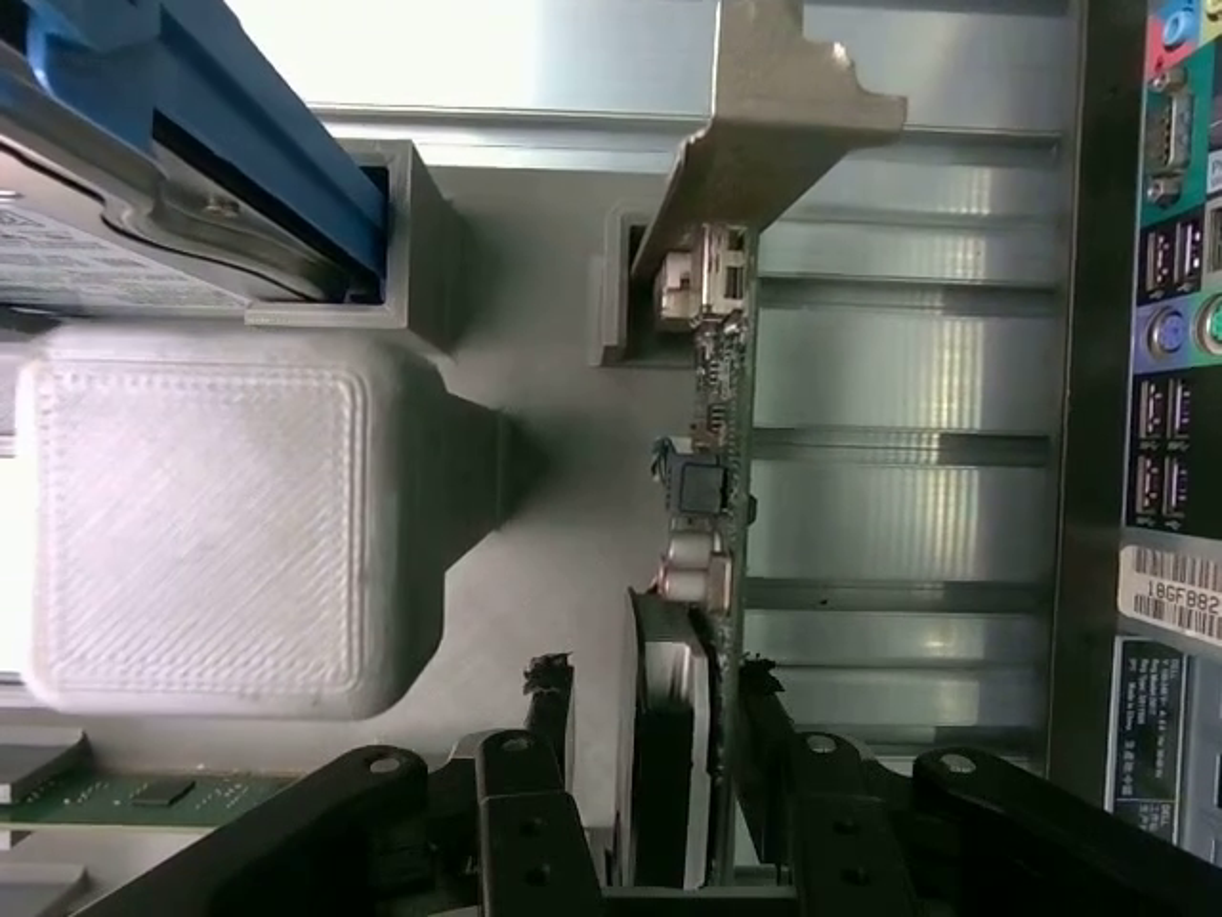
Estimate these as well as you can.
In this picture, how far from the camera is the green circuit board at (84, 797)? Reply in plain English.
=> That's 0.18m.
